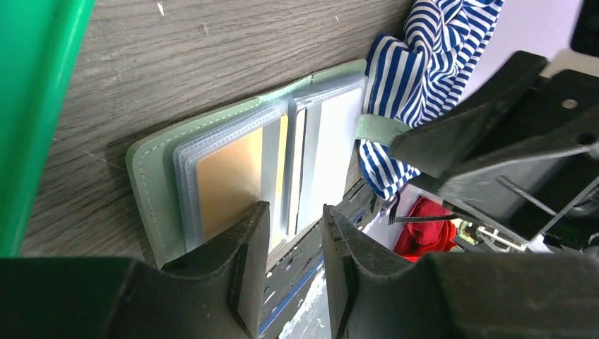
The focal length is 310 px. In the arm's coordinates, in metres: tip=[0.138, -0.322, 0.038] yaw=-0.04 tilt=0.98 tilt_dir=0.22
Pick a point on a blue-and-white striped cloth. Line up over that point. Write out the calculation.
Blue-and-white striped cloth: pixel (419, 70)
Spot straight below the gripper: (272, 197)
Offset right in the image ≈ 0.121 m
Offset up in the image ≈ 0.036 m
Image right, in the arm's axes = (cos(yaw), sin(yaw)) = (cos(-0.04), sin(-0.04)) = (0.999, -0.040)
Image up, in the arm's axes = (-sin(yaw), cos(yaw)) = (0.040, 0.999)
Move = offset right × image right + offset up × image up = 0.121 × (0.999, -0.040) + 0.036 × (0.040, 0.999) = (0.122, 0.031) m
Target = tip + move = (0.138, -0.322) + (0.122, 0.031) = (0.260, -0.291) m
Distance to move = √(0.122² + 0.031²) = 0.126 m
Lined up to begin with (within 0.02 m)? 0.126 ≥ 0.02, so no
